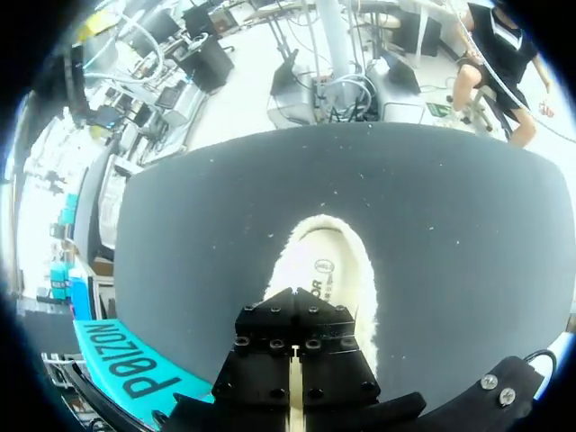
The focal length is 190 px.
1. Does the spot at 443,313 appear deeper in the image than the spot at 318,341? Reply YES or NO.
YES.
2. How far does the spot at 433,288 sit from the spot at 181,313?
32.8 cm.
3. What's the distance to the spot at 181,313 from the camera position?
22.6 cm.
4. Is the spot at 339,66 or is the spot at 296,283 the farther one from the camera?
The spot at 339,66.
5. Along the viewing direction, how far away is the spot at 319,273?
15.1 cm.
